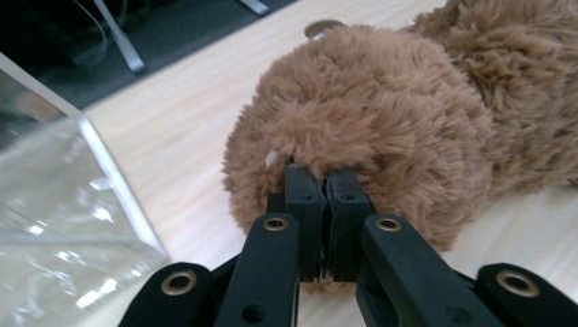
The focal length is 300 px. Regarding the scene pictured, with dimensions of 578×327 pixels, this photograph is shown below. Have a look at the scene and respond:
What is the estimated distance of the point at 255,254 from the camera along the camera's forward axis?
0.06 meters

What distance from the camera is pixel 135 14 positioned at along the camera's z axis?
185.6 centimetres

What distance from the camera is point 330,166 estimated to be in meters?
0.09

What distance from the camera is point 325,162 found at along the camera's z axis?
0.09 metres

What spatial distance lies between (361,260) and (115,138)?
0.29 metres

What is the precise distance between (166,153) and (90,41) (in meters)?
1.94

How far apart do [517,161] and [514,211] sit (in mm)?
106

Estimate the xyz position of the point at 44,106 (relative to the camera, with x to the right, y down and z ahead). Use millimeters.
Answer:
(-229, -53, 275)

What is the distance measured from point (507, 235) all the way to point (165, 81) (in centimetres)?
34.7

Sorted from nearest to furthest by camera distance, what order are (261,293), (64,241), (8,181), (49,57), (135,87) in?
1. (261,293)
2. (64,241)
3. (8,181)
4. (135,87)
5. (49,57)

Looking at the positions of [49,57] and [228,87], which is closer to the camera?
[228,87]

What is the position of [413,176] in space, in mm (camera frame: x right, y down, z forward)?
(39, 4, 94)

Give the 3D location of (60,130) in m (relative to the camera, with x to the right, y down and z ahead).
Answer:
(-0.237, -0.035, 0.305)

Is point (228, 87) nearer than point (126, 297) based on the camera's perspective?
No

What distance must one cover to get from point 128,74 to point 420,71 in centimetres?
167.2

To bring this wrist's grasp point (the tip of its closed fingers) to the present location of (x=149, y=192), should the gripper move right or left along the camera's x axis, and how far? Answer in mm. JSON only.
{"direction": "left", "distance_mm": 125}

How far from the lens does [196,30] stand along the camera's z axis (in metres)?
1.66

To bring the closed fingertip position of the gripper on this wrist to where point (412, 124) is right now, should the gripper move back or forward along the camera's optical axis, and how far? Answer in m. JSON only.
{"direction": "back", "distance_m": 0.023}

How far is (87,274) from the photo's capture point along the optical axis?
20.6 centimetres

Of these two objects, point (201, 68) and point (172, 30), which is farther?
point (172, 30)

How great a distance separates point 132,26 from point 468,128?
212.6 cm

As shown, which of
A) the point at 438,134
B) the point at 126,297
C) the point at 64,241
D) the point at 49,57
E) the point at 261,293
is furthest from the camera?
the point at 49,57

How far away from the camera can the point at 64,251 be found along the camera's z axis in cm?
21.9

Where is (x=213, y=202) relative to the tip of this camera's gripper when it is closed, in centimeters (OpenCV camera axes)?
(-6.8, 2.2, 11.6)

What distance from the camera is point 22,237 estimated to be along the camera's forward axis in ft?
0.76

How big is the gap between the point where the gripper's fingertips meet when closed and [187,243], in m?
0.14

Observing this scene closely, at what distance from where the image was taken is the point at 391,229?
67 millimetres
